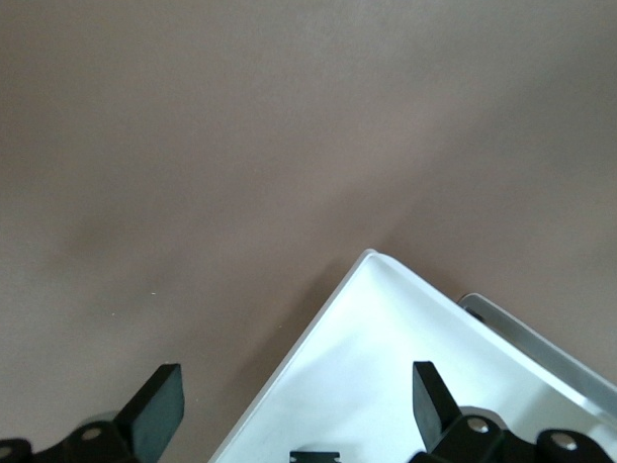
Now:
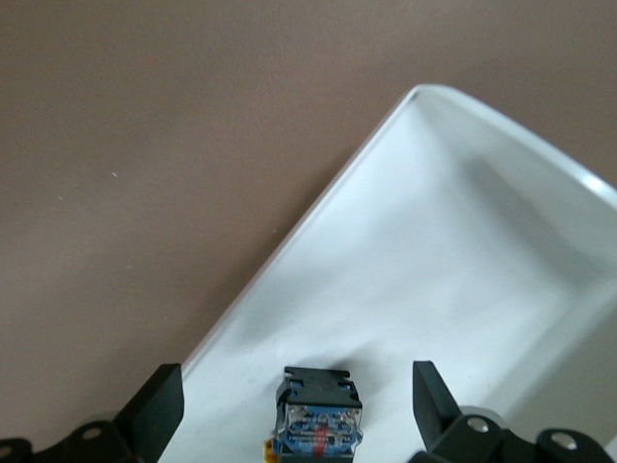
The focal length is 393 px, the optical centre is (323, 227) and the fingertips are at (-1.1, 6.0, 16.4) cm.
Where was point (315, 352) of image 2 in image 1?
[312, 440]
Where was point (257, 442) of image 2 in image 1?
out of view
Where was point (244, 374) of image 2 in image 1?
[260, 458]
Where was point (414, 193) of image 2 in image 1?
[377, 327]
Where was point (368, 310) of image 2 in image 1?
[351, 408]
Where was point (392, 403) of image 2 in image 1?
out of view
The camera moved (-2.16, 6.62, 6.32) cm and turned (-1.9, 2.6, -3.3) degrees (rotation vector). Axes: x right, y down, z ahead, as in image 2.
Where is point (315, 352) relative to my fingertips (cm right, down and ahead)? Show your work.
Match in image 1: (312, 440)
Lens distortion: small
With the camera's turn undone = (312, 440) rotated by (1.9, -2.6, 3.3) degrees = (283, 423)
Disparity in y = 423 - 352 = 71 px
Pixels from centre = 423 - 227 = 196 px
Depth = (focal length * move down - pixels from centre * move ahead) / disparity = (393 * 6.62 - 196 * 6.32) / 71 = (2601.66 - 1238.72) / 71 = 1362.94 / 71 = 19.2 cm
Right of the camera = (x - centre x) * depth / focal length = (315 - 323) * 19.2 / 393 = -0.4 cm
Down from the camera = (y - centre y) * depth / focal length = (352 - 227) * 19.2 / 393 = 6.1 cm
From the fingertips = (right, down, depth) - fingertips = (-0.4, 6.1, 19.2) - (-1.1, 6.0, 16.4) = (0.7, 0.1, 2.8) cm
Between the fingers? no
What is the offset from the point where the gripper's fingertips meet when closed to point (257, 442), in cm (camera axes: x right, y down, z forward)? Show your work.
Match in image 1: out of view, so can't triangulate
Depth by eye ≈ 19.7 cm
Right of the camera = (x - centre x) * depth / focal length = (257 - 323) * 19.7 / 393 = -3.3 cm
Down from the camera = (y - centre y) * depth / focal length = (442 - 227) * 19.7 / 393 = 10.8 cm
From the fingertips = (right, down, depth) - fingertips = (-3.3, 10.8, 19.7) - (-1.1, 6.0, 16.4) = (-2.2, 4.8, 3.3) cm
Between the fingers? no
